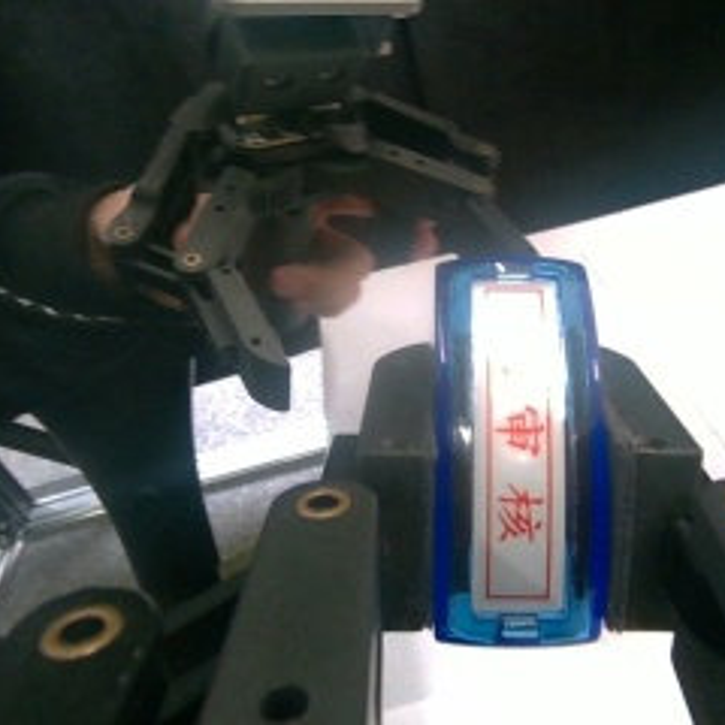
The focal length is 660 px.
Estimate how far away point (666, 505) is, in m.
0.08
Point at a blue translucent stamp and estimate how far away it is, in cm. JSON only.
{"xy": [524, 472], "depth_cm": 8.3}
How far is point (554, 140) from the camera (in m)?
1.21
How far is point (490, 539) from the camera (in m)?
0.08
